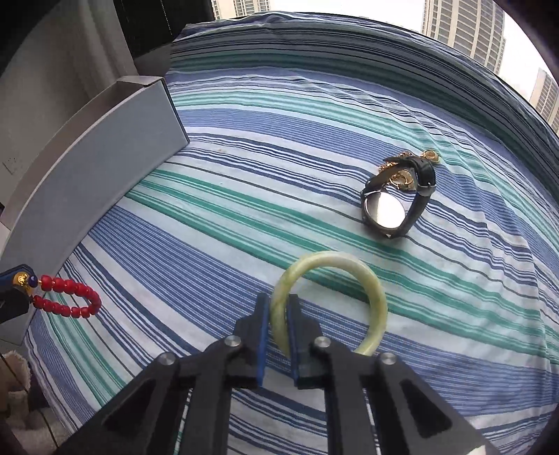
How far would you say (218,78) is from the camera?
36.1cm

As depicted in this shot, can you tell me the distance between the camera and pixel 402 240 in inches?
6.13

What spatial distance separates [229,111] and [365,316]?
0.310m

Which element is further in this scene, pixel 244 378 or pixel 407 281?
pixel 407 281

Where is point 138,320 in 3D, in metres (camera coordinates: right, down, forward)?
(-0.117, 0.067, 0.146)

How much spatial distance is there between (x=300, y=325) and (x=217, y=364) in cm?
4.5

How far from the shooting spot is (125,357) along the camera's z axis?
0.430ft

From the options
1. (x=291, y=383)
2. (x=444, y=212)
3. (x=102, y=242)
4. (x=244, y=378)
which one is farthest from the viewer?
(x=102, y=242)

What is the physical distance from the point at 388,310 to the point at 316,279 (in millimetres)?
59

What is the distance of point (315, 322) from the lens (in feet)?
0.324

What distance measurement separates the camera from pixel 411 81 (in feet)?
0.873

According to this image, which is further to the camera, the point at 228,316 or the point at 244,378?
the point at 228,316

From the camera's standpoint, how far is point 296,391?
11.6cm

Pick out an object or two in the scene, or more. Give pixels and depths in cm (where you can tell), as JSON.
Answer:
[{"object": "watch", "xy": [388, 209], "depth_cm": 16.1}, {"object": "gold chain", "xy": [401, 178]}, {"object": "green bangle", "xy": [370, 284]}, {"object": "red bead bracelet", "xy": [68, 298]}]

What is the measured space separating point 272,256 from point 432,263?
135 mm

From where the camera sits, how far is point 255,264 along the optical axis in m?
0.161

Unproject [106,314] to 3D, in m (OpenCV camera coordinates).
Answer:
(-0.164, 0.070, 0.150)

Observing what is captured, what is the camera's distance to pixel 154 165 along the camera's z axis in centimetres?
22.5
